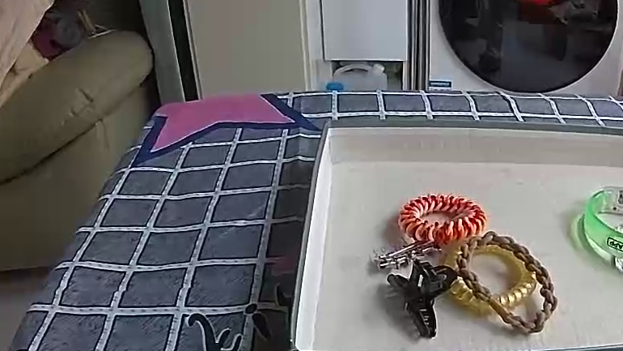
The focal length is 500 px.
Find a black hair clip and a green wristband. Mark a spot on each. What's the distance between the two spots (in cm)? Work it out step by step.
Black hair clip: at (426, 281), depth ~ 24.8 cm
Green wristband: at (607, 241), depth ~ 26.7 cm
Offset across the image ~ 11.7 cm
Depth offset = 26.7 - 24.8 = 1.9 cm
Distance = sqrt(offset across the image**2 + depth offset**2) = sqrt(11.7**2 + 1.9**2) = 11.9 cm
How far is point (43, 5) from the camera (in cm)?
83.4
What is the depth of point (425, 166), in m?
0.361
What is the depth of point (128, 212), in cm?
34.2
